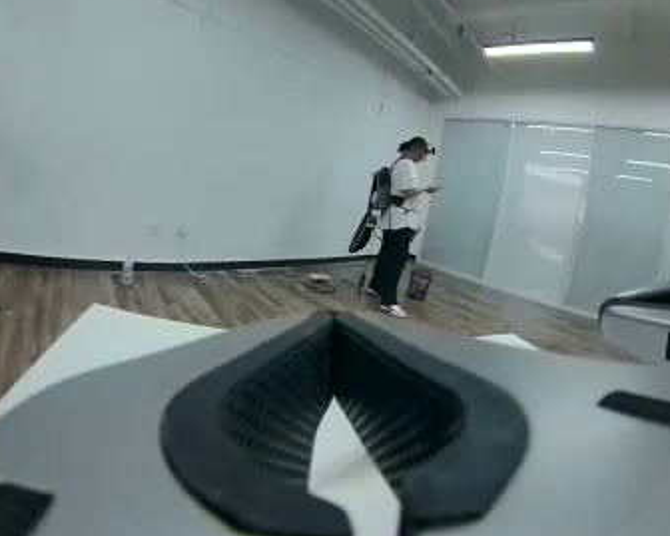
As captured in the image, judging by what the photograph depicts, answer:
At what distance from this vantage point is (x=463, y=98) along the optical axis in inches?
156.63

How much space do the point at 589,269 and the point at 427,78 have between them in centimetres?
336.2

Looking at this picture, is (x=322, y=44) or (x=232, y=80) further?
(x=322, y=44)

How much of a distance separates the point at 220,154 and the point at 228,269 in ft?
3.516

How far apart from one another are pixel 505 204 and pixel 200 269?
3908 mm

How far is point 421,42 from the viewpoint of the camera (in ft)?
10.662

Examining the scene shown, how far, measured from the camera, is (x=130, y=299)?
1840 mm

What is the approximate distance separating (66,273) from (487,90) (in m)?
5.416

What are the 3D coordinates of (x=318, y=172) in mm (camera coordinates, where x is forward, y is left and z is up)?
(3127, 186, 1024)

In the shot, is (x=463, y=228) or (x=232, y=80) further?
(x=463, y=228)

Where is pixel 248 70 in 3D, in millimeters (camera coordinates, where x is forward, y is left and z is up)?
(2154, 777, 1674)

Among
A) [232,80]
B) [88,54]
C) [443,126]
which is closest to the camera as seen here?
[88,54]

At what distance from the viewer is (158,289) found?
6.798 ft

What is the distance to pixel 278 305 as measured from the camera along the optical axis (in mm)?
2417

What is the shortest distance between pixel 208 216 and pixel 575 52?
5.075 m

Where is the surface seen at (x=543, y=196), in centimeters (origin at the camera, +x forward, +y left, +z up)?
(352.1, -281.4, 80.1)

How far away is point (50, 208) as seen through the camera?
1.580 m

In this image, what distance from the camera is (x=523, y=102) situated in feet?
11.224

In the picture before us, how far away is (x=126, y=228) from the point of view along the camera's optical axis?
201.4 centimetres

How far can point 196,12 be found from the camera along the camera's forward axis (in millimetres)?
1640

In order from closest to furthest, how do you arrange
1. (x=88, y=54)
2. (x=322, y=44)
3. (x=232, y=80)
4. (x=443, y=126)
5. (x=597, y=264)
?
1. (x=88, y=54)
2. (x=232, y=80)
3. (x=322, y=44)
4. (x=597, y=264)
5. (x=443, y=126)

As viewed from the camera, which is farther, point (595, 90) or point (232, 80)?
point (595, 90)

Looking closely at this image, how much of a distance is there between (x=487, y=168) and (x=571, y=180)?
1.178 metres
